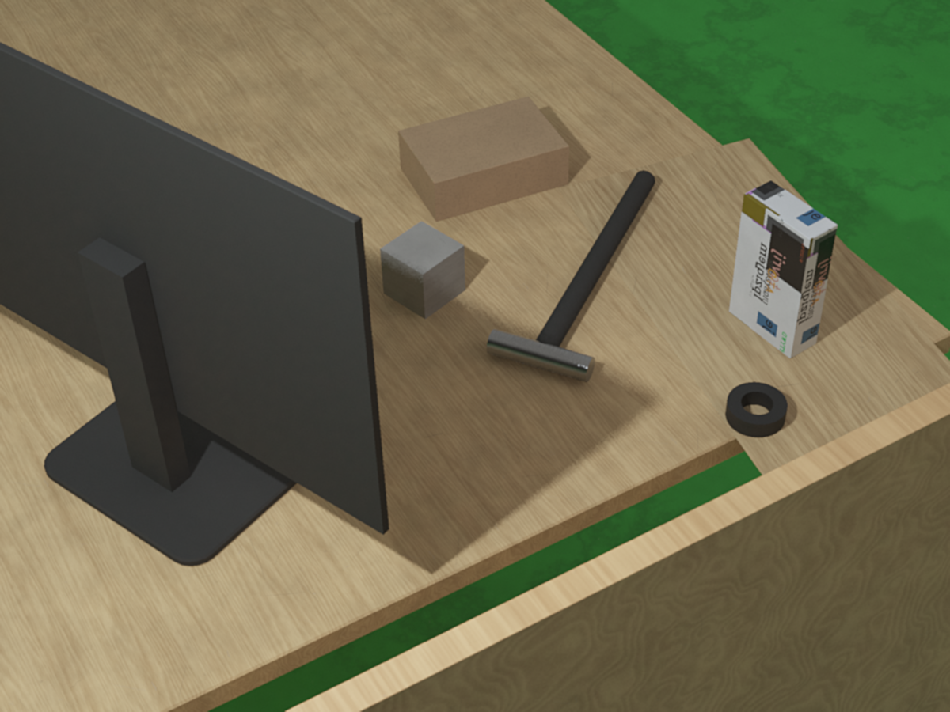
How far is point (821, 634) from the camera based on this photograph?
3.439ft

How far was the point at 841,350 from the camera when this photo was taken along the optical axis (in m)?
1.617

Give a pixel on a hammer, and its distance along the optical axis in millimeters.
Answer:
(575, 297), 1649 millimeters

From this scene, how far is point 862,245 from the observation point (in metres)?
2.729

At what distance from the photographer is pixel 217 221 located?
1201mm

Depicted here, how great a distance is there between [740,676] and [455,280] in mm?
742

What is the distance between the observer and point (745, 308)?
1.636 m

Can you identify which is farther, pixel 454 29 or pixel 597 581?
pixel 454 29

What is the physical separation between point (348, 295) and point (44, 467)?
1.676ft

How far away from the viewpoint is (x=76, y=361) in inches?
64.08

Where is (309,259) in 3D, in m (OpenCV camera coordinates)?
(-0.122, -0.072, 1.149)

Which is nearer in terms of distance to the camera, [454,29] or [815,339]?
[815,339]

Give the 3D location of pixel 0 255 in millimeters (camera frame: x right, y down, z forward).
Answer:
(-453, -96, 1482)

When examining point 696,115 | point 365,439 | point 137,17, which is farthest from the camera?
point 696,115

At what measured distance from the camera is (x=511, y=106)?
185.2 centimetres

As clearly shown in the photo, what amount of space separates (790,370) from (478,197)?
1.383 ft

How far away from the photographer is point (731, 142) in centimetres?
295.9

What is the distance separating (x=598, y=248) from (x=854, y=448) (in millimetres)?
796
